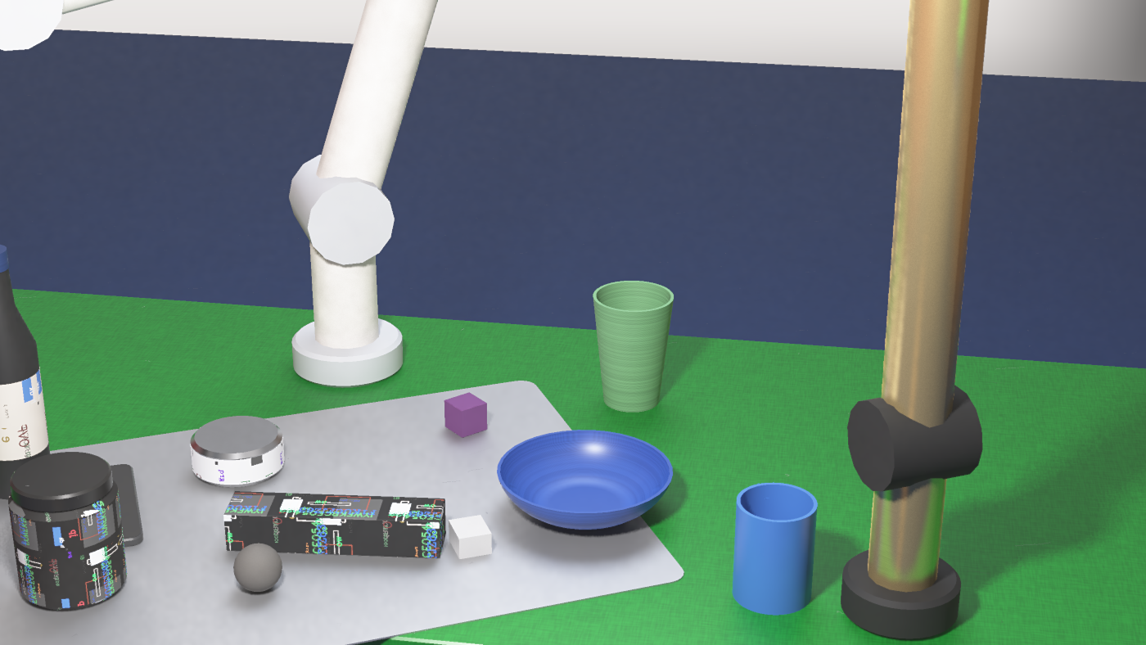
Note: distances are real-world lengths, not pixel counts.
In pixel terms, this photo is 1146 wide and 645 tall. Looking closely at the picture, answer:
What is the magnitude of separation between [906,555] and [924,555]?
15 millimetres

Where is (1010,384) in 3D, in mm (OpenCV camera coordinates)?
(453, 64, 1892)

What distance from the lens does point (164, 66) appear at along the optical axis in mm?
5941

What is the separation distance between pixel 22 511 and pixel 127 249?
10.097 feet

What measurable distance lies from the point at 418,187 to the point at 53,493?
346.1 cm

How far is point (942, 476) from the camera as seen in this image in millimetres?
1423

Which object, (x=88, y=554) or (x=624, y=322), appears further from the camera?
(x=624, y=322)

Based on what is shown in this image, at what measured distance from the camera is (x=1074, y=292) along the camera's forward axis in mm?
4224

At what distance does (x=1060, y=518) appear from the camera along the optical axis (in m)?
1.64

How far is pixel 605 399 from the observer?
72.54 inches

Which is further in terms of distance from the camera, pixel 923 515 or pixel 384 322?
pixel 384 322

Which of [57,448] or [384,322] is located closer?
[57,448]

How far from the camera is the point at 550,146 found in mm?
5201

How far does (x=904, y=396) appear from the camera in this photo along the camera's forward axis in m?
1.39

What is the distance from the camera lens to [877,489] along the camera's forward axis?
1.42 metres

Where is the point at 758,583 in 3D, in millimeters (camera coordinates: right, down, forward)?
(150, 211, 1481)

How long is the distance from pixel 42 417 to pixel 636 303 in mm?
588
